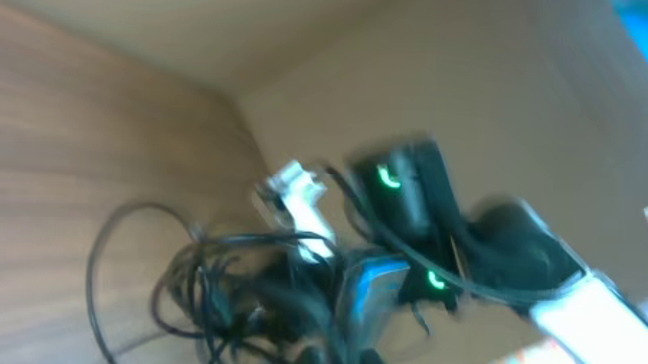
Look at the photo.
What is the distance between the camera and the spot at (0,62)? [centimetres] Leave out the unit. 52.8
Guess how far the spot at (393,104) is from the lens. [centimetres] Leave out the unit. 104.0
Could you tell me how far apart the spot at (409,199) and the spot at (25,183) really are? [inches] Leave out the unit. 15.2
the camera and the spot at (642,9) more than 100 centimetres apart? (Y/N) Y
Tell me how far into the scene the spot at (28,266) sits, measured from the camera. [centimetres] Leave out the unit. 42.9
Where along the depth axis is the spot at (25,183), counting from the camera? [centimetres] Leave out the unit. 47.4
